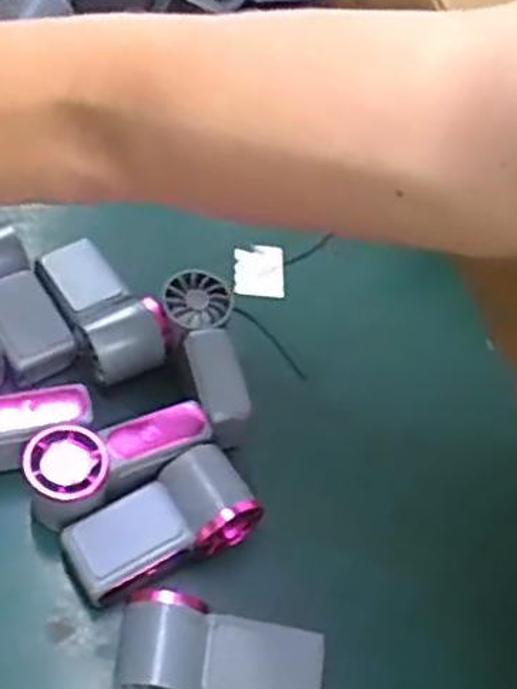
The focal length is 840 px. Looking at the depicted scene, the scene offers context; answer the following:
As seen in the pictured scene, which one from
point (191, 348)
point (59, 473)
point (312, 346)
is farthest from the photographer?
point (312, 346)

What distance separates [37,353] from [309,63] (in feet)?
0.727

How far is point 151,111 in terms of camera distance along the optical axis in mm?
319

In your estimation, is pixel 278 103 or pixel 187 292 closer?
pixel 278 103

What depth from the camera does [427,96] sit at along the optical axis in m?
0.268

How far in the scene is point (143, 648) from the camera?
0.351 metres

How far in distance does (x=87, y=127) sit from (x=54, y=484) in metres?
0.159

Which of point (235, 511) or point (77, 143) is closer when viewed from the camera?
point (77, 143)

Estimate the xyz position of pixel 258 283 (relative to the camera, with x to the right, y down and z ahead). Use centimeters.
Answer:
(-0.1, -3.6, 52.4)

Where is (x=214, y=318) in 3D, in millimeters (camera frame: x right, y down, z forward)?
(-24, -14, 459)

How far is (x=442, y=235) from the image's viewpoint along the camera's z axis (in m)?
0.288

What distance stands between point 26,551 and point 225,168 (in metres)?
0.217

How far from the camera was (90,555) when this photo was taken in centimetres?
38.3

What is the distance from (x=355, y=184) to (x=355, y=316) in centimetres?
23.8

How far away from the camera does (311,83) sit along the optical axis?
29.0 cm

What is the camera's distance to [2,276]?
0.464m

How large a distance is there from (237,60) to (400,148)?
7.7 centimetres

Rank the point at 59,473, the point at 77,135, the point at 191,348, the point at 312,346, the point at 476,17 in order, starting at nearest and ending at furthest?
the point at 476,17 < the point at 77,135 < the point at 59,473 < the point at 191,348 < the point at 312,346

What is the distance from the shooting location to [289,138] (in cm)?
28.9

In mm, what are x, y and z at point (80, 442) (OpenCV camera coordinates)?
(-87, 48, 402)

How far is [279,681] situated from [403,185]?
0.726ft

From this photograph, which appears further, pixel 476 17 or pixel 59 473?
pixel 59 473

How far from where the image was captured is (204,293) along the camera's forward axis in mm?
461
